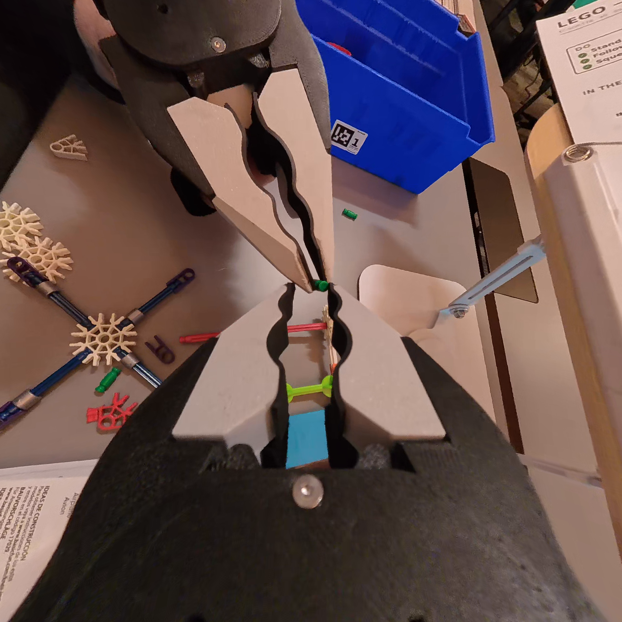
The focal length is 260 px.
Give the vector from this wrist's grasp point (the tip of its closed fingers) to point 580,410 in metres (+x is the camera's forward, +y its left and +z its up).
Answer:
(0.200, -0.363, -0.149)

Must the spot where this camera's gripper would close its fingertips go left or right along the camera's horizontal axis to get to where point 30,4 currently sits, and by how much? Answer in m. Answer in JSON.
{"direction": "left", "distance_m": 0.196}

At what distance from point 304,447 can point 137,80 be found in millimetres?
242

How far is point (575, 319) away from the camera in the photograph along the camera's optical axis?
0.138 m

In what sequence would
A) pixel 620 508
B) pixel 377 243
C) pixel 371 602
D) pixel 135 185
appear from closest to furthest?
1. pixel 371 602
2. pixel 620 508
3. pixel 135 185
4. pixel 377 243

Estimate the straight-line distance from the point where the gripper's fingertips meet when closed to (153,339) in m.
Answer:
0.139

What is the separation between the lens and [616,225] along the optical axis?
12.9 cm

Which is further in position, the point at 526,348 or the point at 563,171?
the point at 526,348

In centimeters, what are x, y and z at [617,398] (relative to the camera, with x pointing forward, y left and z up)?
(11.3, -13.3, -3.8)

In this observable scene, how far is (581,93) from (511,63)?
86.3 centimetres

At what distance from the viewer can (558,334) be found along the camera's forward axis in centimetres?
38.5

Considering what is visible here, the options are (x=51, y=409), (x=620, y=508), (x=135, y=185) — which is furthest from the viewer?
(x=135, y=185)

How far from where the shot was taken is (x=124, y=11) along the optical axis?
103 millimetres

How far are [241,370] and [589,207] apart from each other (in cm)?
18.3

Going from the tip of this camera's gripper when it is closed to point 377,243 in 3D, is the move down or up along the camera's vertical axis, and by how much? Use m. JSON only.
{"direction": "up", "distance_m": 0.067}

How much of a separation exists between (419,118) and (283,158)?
8.63 inches

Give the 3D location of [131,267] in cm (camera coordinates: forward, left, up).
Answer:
(21.4, 14.7, 3.6)

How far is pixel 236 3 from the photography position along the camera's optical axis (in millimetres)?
113

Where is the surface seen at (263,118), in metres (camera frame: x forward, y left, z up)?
(0.122, 0.022, 0.090)

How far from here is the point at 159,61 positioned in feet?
0.351

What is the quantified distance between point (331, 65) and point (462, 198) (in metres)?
0.278

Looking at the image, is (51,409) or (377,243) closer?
(51,409)

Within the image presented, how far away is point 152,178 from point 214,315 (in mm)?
143

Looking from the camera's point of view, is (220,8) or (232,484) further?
(220,8)

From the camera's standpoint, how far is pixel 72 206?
212 mm

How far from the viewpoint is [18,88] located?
0.685ft

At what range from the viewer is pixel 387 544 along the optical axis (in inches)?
1.70
